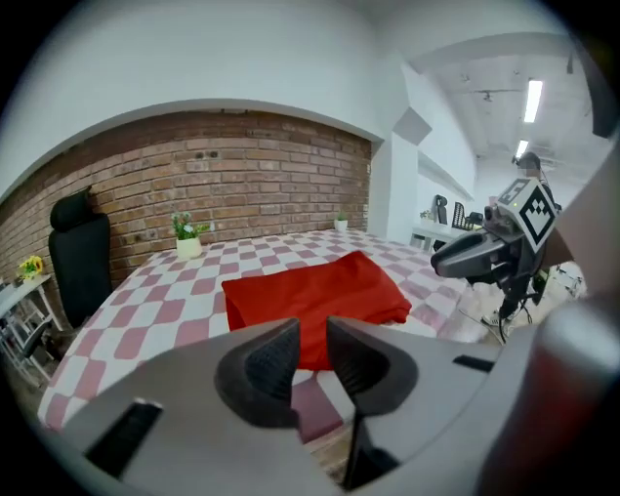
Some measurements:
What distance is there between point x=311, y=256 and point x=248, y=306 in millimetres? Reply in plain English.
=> Close to 324 millimeters.
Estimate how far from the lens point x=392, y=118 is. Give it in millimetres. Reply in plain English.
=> The depth is 754 millimeters.
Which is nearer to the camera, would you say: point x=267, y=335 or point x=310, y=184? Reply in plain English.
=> Point x=267, y=335 is in front.
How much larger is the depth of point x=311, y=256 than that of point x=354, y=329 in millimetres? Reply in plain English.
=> Something like 463 millimeters.
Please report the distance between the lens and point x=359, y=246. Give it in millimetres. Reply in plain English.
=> Point x=359, y=246 sits about 661 millimeters away.
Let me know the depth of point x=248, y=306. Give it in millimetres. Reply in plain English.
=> 259 millimeters, roughly.
